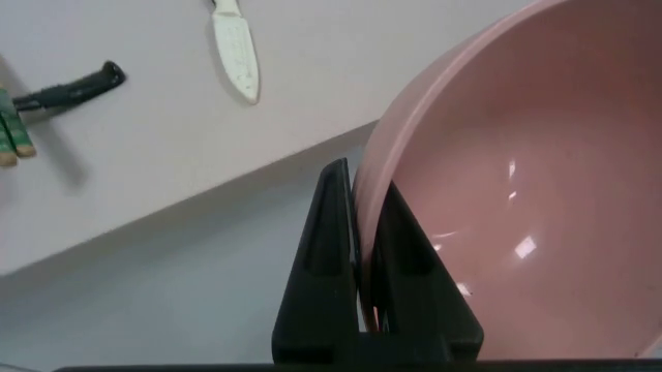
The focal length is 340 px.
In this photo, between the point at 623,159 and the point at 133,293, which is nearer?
the point at 623,159

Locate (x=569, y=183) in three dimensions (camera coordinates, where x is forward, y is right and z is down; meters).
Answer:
(0.150, 0.109, -0.004)

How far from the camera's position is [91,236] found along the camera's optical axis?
0.582ft

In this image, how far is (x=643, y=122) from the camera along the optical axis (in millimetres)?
129

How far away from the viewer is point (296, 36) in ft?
1.023

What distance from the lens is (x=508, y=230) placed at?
0.156 meters

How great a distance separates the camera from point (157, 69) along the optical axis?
0.863 feet

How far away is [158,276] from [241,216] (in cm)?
7.6

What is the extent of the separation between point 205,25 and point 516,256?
12.27 inches

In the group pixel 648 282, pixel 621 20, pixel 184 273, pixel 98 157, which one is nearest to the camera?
pixel 621 20

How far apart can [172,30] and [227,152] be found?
0.161 meters

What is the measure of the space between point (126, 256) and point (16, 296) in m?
0.055

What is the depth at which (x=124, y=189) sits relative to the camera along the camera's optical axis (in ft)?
0.642

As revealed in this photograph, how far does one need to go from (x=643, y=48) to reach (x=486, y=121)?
0.053 m

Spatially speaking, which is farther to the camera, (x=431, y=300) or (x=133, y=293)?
(x=133, y=293)

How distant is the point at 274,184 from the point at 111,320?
16.8 cm

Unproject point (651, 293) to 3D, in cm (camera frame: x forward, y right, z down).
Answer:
(13.3, 13.1, 4.1)

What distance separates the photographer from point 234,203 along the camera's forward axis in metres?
0.232

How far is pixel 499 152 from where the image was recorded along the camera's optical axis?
14.9 cm

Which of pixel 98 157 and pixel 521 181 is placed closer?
pixel 521 181

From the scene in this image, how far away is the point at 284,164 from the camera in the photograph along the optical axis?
0.230m

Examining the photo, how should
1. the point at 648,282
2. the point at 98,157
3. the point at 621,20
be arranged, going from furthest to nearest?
the point at 98,157
the point at 648,282
the point at 621,20

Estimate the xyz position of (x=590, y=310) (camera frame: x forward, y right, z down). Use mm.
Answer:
(141, 113, 51)
